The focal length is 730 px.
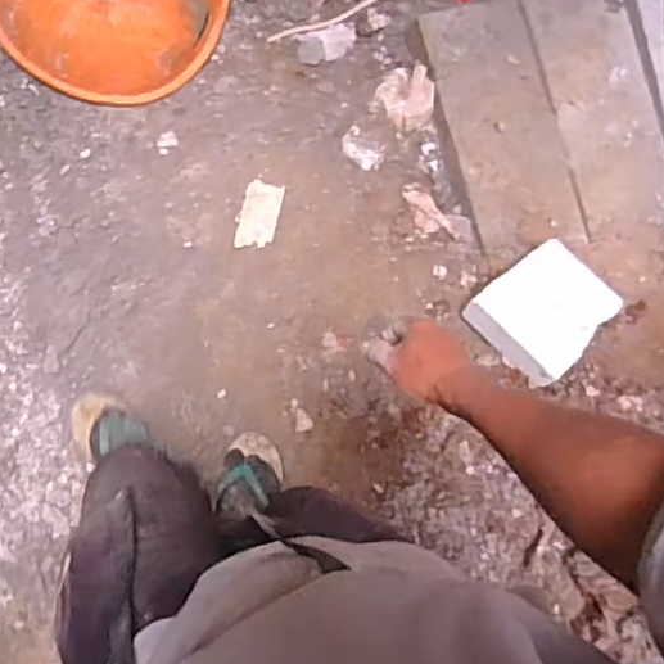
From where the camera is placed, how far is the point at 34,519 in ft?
4.06

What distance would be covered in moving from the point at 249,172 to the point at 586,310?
596mm

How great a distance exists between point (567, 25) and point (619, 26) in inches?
4.19

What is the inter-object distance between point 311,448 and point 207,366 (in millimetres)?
229

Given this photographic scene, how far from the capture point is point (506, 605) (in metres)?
0.38

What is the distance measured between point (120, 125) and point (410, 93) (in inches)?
20.51

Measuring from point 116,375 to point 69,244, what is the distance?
0.24 meters

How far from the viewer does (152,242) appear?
121.2 centimetres

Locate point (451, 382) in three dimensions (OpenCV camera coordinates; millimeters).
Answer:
(92, 38, 611)

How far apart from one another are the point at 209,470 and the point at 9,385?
1.240 ft

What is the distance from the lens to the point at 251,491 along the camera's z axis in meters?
1.23

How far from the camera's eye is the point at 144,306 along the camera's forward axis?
1.22m

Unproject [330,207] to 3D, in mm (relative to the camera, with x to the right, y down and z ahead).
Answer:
(-9, -224, 1294)

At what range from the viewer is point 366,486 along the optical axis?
4.062 ft

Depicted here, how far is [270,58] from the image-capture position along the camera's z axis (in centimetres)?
130.5

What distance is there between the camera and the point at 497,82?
1287mm

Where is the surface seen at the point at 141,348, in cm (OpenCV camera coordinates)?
(-33.1, 2.7, 122.3)

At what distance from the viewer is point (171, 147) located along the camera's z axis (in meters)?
1.22
